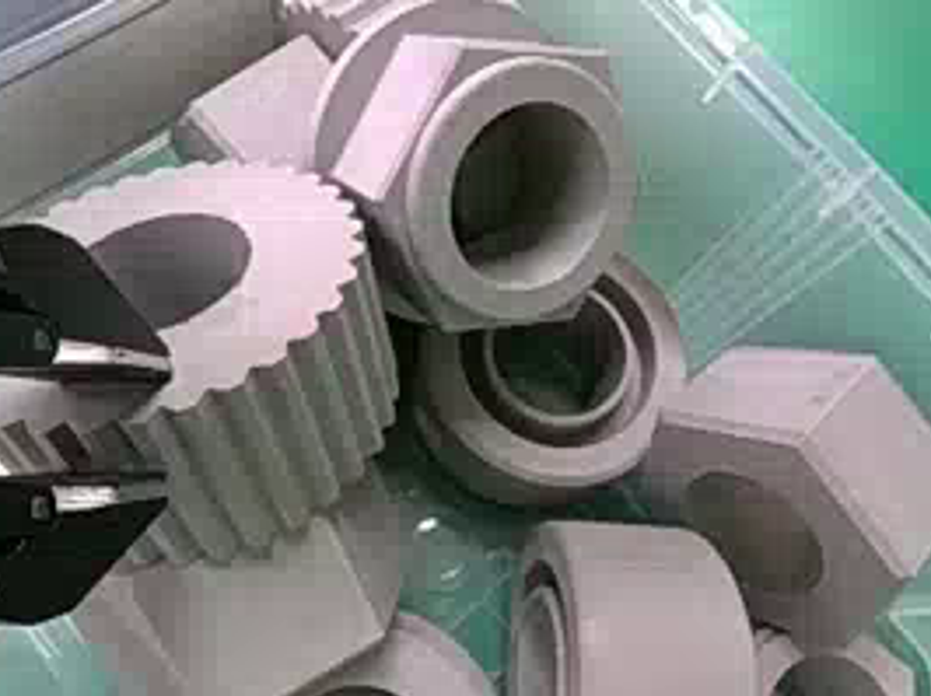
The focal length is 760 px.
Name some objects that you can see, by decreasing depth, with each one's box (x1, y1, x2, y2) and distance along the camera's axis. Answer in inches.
- gray flanged hex nut: [413, 255, 686, 504]; 12.1 in
- gray hexagonal nut: [172, 38, 329, 168]; 9.2 in
- gray hexagonal nut: [315, 3, 637, 332]; 8.9 in

